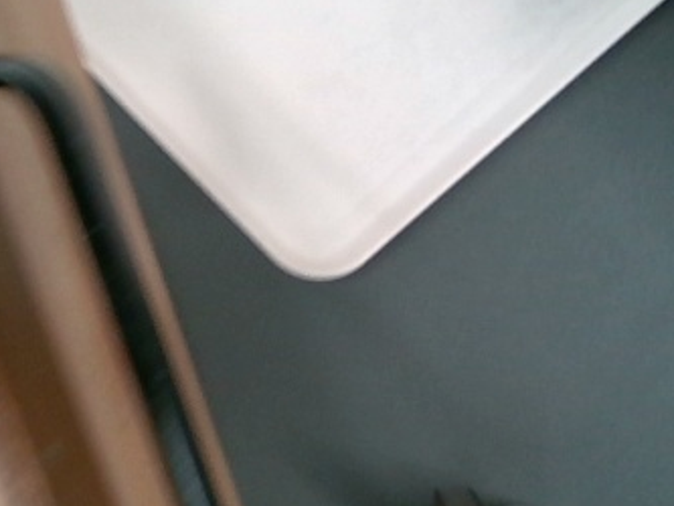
Of the surface at (610, 17) and the surface at (616, 478), the one sitting further away is the surface at (616, 478).
From the viewpoint of this photo, the surface at (409, 189) is 41.5 centimetres away.
Relative to the camera, the surface at (424, 162) sits at a depth of 41.1 centimetres.
Relative to the camera, the surface at (581, 367) sits at a depth of 43.8 centimetres.
